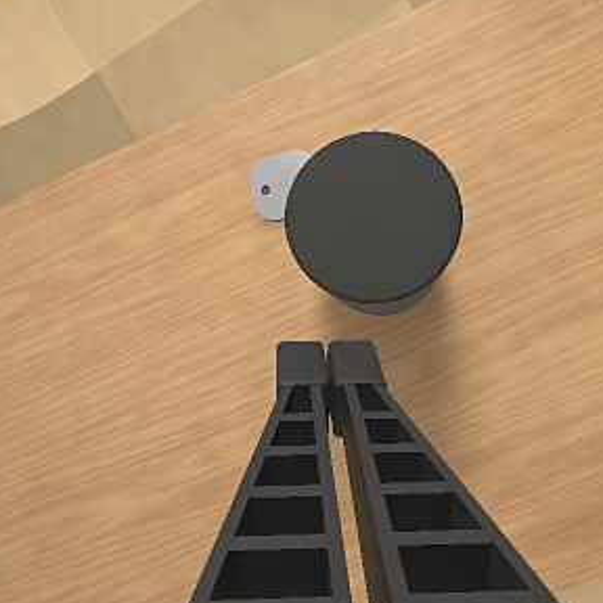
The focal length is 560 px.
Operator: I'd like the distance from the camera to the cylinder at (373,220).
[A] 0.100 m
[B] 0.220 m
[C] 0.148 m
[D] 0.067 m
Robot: C
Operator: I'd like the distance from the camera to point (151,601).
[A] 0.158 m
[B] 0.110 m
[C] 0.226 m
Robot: C
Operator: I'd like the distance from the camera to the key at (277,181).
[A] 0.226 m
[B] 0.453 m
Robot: A
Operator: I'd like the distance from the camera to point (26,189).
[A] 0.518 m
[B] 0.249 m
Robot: B
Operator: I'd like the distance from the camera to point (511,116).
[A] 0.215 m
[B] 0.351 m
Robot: A
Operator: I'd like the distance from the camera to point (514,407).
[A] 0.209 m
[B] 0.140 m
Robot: A
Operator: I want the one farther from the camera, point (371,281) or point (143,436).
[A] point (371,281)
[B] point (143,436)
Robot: B
